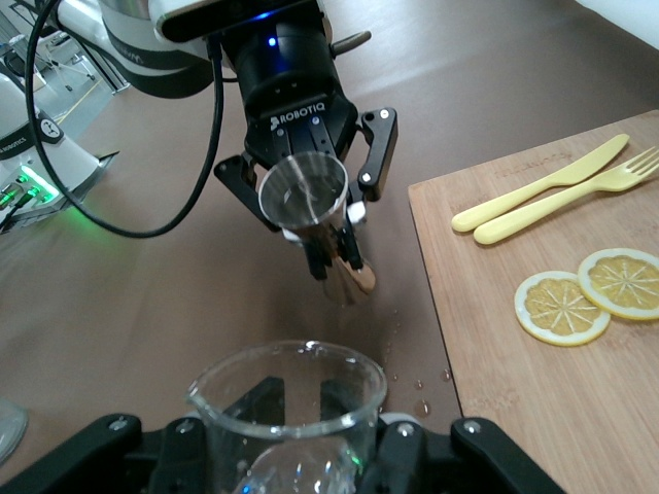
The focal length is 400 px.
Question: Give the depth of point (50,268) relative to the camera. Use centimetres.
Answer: 64.6 centimetres

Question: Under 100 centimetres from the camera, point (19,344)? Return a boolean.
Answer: true

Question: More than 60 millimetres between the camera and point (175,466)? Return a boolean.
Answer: true

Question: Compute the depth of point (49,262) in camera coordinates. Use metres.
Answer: 0.662 metres

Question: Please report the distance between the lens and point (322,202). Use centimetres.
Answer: 22.4 centimetres

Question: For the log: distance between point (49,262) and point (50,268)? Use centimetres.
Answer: 2.3 centimetres

